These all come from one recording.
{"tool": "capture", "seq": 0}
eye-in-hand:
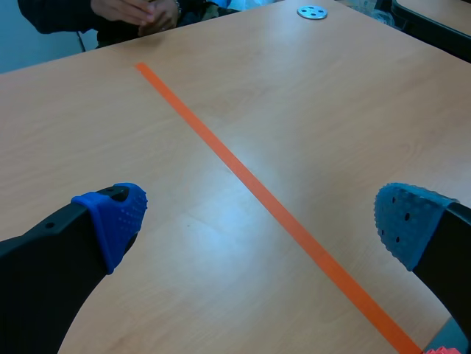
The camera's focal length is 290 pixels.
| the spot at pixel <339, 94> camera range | 0.500 m |
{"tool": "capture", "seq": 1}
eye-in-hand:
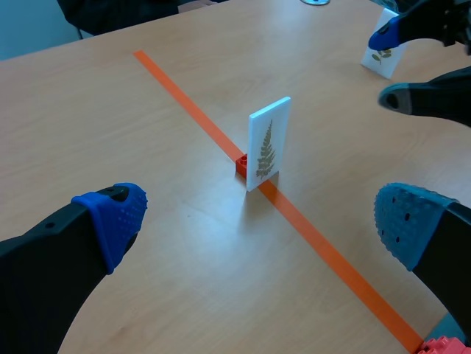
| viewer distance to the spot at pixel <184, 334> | 0.266 m |
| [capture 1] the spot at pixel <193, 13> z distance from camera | 0.594 m |
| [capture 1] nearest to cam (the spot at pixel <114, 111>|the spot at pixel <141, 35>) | the spot at pixel <114, 111> |
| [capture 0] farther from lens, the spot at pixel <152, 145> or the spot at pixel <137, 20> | the spot at pixel <137, 20> |
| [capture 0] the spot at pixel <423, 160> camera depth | 0.419 m |
